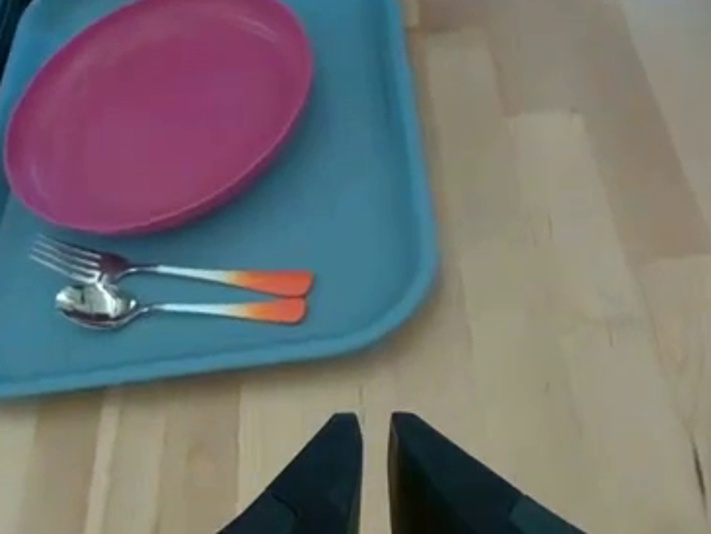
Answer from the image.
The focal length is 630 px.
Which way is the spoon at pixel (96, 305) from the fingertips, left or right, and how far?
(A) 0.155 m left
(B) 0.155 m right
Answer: A
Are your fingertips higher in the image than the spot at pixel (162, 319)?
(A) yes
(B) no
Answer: B
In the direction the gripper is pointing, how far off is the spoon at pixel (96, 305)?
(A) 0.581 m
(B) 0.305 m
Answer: B
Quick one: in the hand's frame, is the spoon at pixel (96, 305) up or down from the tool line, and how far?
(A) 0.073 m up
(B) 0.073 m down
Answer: B
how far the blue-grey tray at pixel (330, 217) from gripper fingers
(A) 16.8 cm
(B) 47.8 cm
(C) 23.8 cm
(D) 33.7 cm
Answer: D
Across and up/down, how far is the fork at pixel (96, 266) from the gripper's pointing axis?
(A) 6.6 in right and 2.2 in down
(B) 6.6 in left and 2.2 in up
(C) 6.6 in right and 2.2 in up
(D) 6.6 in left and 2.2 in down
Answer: D
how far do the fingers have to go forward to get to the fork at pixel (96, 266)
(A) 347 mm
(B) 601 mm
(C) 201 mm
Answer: A
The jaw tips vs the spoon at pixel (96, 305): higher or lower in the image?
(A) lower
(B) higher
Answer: A
